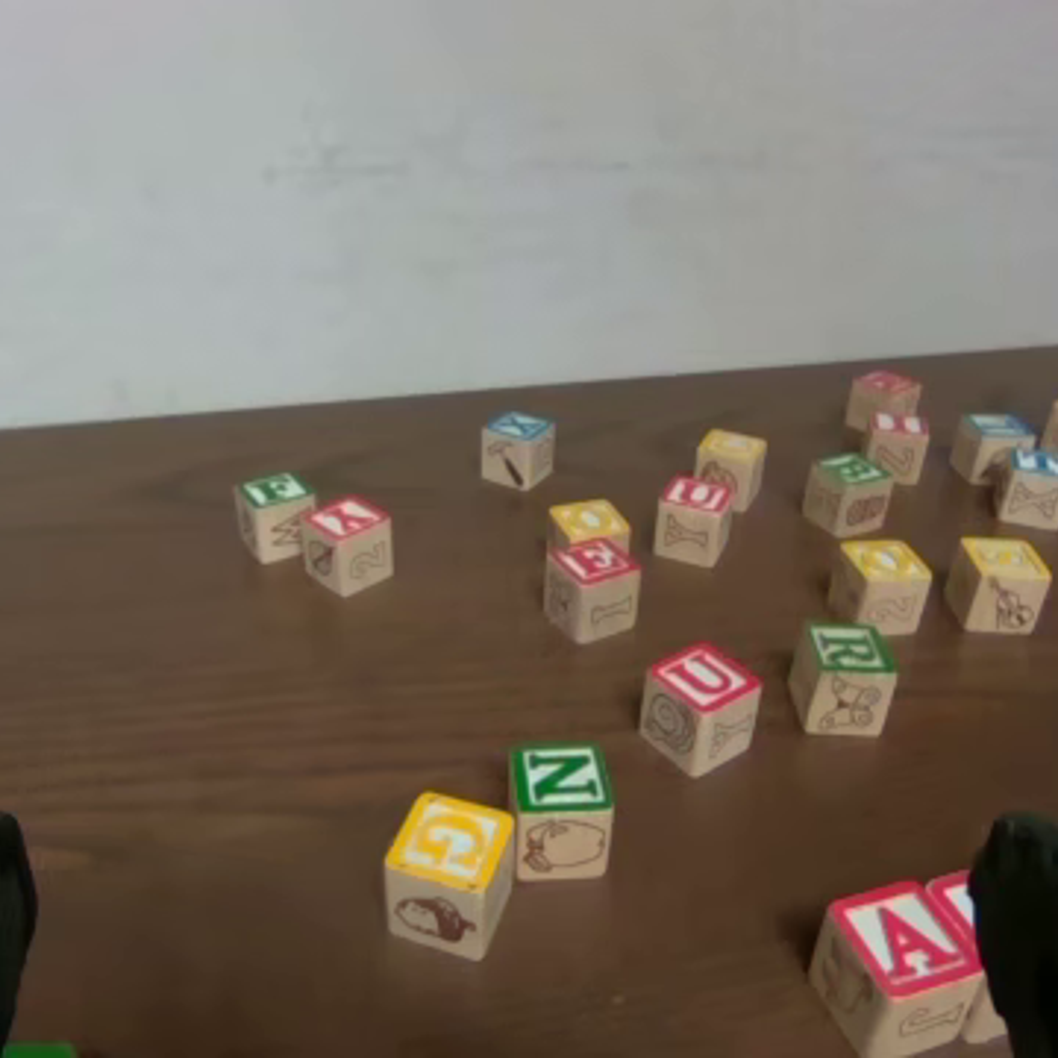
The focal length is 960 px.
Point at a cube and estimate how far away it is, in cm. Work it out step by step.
Location: (445, 865)
Endpoints: (426, 945), (469, 805)
Size in the image = √((469 − 426)² + (945 − 805)²) = 146 px
Actual size ≈ 4.1 cm
Depth = focal length × actual size / size in the image = 960 × 4.1 / 146 = 27.0 cm
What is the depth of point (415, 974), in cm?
26.9
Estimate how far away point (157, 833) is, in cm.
31.2
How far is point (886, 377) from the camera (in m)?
0.58
